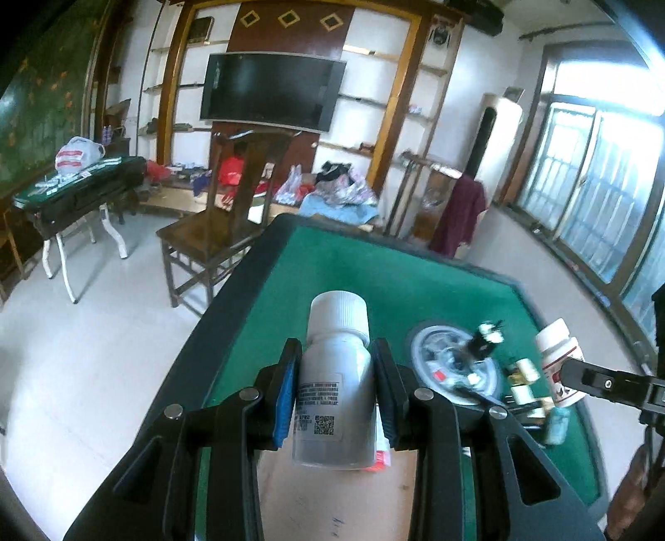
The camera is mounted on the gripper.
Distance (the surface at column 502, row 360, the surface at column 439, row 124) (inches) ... 79.6
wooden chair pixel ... column 220, row 232
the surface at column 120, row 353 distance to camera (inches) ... 35.6
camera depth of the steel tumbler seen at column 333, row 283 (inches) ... steel tumbler not found
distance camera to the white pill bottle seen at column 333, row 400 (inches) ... 3.2
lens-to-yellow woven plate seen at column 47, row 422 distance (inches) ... not found
